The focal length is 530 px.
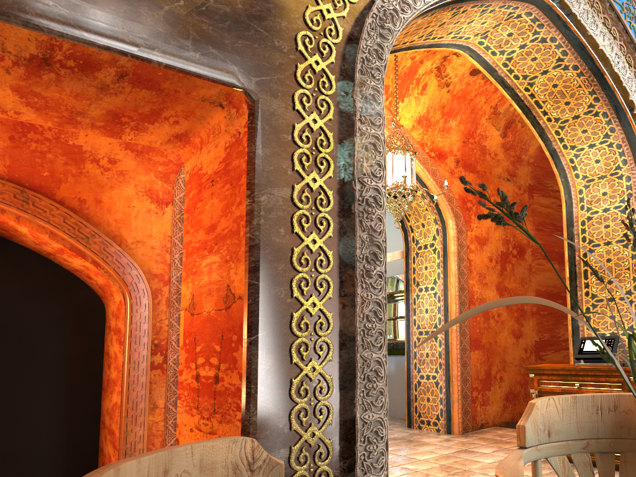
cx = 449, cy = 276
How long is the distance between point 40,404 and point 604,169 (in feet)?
20.8

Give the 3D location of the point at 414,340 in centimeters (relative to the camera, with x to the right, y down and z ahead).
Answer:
(-48, 103, 852)

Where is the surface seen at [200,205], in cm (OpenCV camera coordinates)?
(-152, -44, 327)

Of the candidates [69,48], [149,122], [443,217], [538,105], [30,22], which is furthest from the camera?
[443,217]

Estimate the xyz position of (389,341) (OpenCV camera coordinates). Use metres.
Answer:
(-0.98, 1.15, 9.35)

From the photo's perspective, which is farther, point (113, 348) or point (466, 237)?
point (466, 237)

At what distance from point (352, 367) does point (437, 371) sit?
17.0ft

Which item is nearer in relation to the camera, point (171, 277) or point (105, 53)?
point (105, 53)

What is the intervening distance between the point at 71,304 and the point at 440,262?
4.67m

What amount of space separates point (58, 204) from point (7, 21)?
3219 mm

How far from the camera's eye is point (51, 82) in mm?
2579

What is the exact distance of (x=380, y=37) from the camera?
10.7 feet

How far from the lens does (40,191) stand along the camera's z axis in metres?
4.70

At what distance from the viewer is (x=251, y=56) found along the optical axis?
2768 millimetres

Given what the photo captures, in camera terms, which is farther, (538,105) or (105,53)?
(538,105)

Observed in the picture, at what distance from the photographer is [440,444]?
707 cm

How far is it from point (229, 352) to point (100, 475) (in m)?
1.82

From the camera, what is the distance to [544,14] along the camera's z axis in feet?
16.1

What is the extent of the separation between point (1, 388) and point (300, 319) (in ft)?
13.6

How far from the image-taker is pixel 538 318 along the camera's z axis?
30.5 feet

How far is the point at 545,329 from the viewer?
370 inches

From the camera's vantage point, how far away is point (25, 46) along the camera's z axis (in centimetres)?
226

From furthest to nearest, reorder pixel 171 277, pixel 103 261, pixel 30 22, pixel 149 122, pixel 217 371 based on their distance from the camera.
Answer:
1. pixel 171 277
2. pixel 103 261
3. pixel 149 122
4. pixel 217 371
5. pixel 30 22
